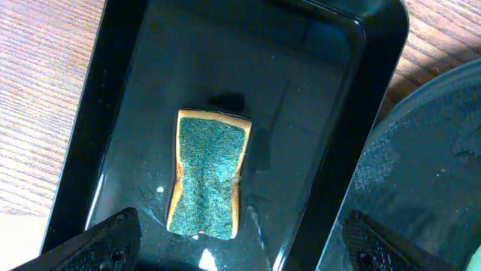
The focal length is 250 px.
Along its longest axis, how long is the sponge near (213, 132)? 9.2 cm.
Do you know how wide the sponge near (213, 132) is? 4.6 cm.
